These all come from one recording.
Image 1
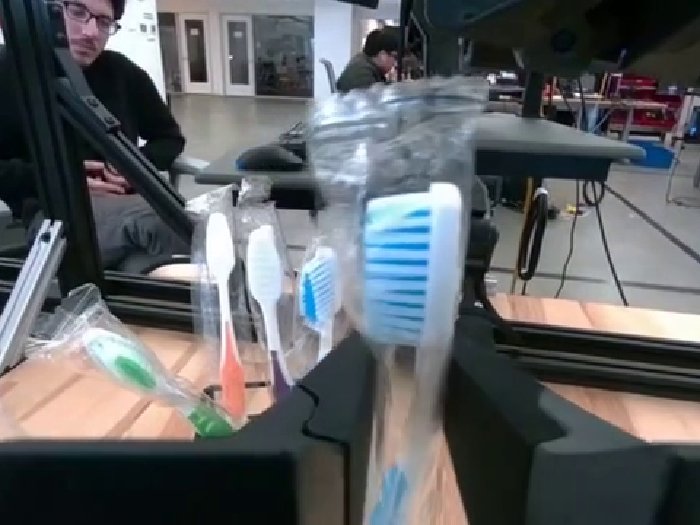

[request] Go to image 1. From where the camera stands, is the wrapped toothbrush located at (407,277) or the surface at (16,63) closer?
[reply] the wrapped toothbrush located at (407,277)
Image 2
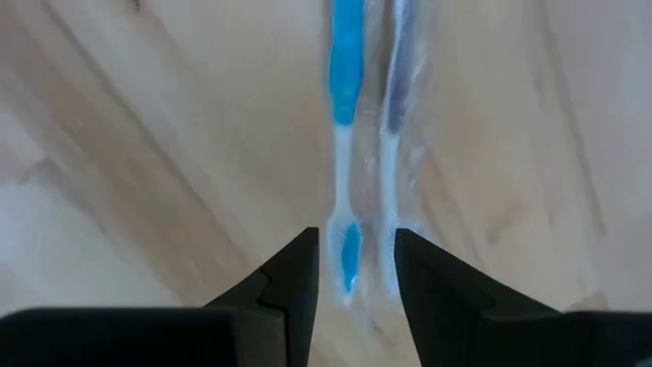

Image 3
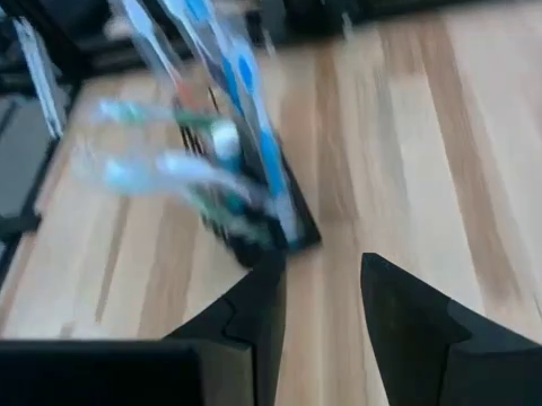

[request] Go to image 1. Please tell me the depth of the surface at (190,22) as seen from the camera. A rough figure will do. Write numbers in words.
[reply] one hundred seventy-one inches
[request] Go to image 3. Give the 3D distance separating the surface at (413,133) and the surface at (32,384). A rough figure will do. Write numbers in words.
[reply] sixteen inches
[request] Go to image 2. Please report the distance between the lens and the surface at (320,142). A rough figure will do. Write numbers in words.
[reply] five inches
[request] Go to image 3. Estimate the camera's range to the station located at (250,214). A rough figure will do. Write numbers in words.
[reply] twelve inches
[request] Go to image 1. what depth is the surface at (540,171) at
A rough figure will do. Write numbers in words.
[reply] thirty-three inches
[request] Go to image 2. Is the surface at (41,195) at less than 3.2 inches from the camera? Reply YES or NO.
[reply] NO
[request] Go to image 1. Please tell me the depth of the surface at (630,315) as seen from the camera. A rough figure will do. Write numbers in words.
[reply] twenty-two inches
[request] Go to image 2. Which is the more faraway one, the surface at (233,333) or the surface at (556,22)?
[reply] the surface at (556,22)
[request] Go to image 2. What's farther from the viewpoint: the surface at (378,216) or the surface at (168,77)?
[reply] the surface at (378,216)
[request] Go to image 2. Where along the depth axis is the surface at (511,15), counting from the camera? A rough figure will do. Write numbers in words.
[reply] five inches
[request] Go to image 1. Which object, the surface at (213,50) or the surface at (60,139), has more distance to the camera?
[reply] the surface at (213,50)
